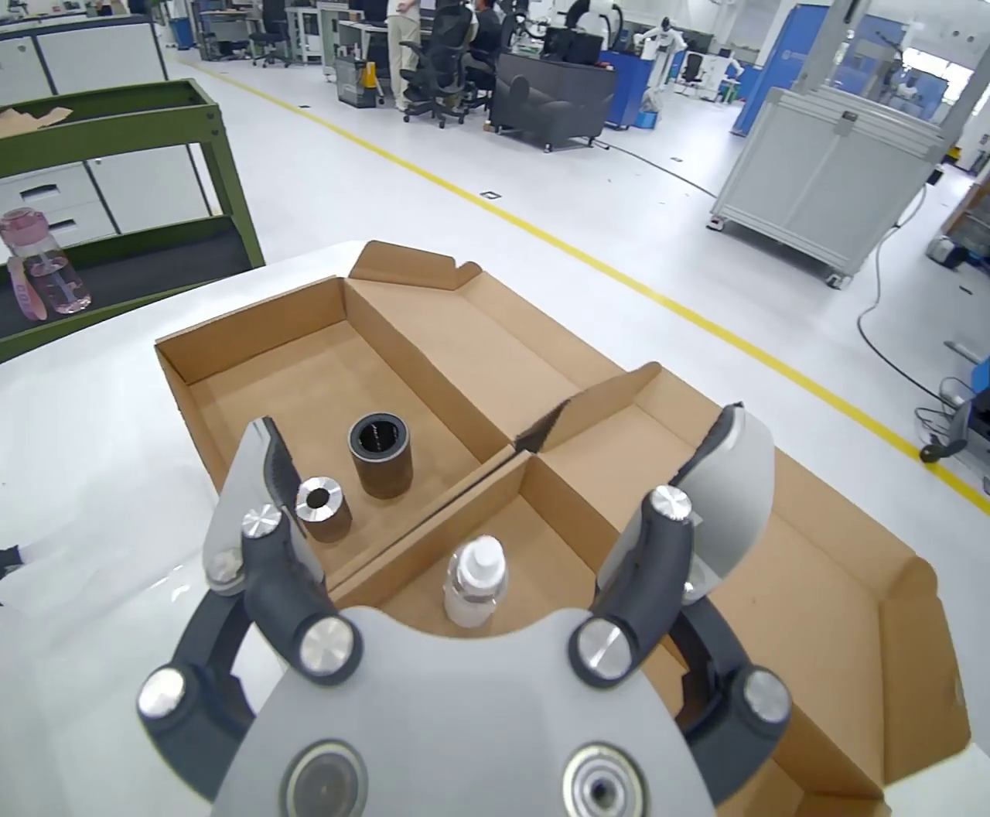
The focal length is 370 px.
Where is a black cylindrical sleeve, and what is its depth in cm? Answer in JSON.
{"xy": [378, 459], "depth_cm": 30.4}
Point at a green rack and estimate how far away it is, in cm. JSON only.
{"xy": [116, 132], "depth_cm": 52.2}
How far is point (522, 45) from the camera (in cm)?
337.5
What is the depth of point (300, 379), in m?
0.437
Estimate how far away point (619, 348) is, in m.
1.480
